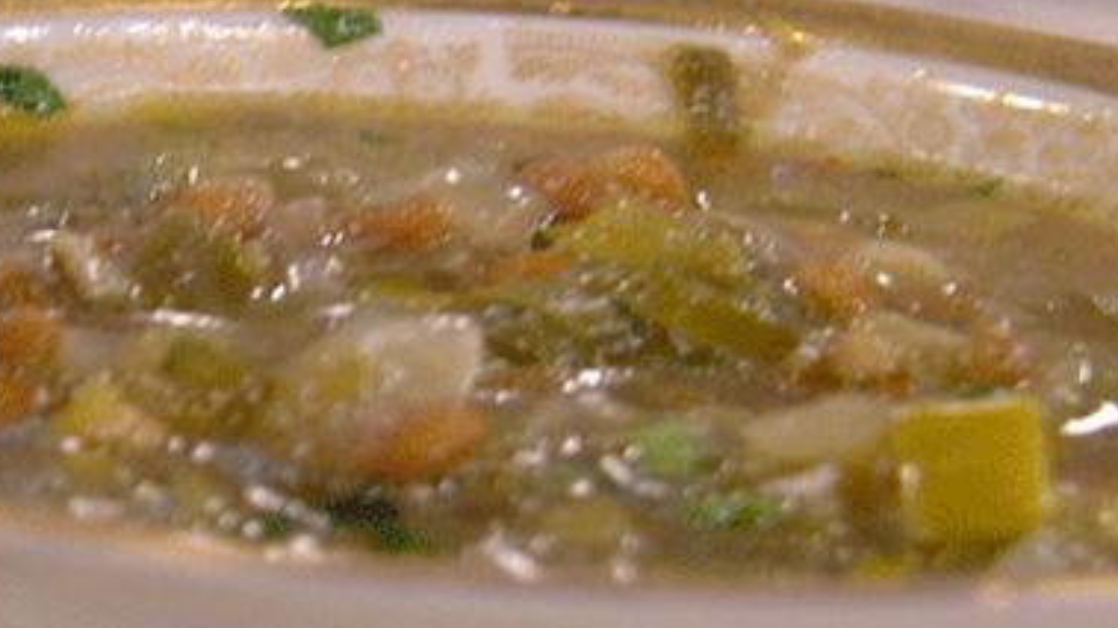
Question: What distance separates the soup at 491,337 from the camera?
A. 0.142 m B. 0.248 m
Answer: A

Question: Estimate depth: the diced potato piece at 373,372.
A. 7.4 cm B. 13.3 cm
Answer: B

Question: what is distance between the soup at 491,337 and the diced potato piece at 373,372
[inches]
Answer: 0.4 in

